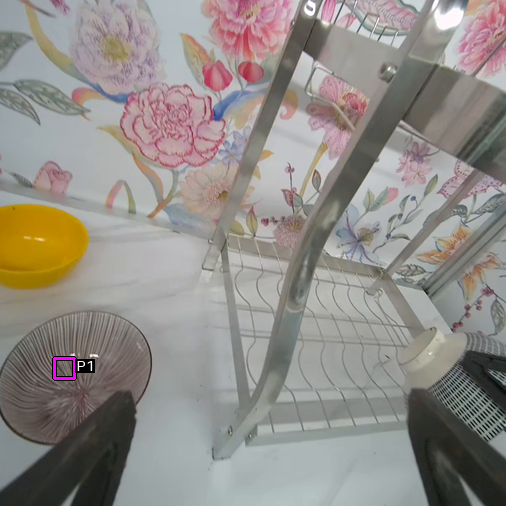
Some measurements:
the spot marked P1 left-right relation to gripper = left
